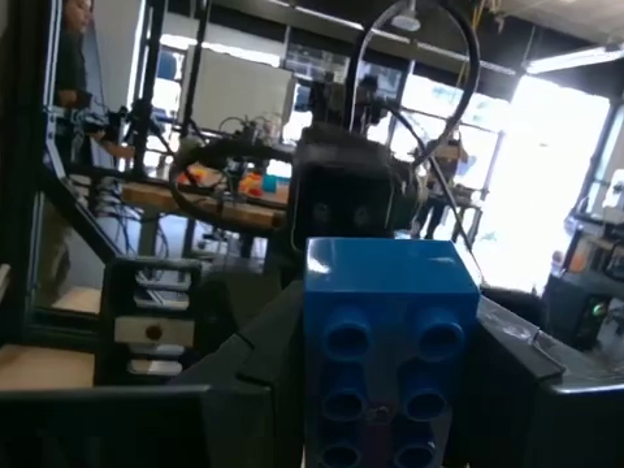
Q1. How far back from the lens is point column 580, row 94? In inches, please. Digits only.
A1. 176.7

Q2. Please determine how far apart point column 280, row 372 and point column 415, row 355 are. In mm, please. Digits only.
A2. 29

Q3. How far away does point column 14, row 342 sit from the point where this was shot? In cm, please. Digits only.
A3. 56.4

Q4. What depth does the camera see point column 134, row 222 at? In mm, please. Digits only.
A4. 1701

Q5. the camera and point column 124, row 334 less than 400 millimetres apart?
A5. yes

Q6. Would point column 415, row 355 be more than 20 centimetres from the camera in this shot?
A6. no

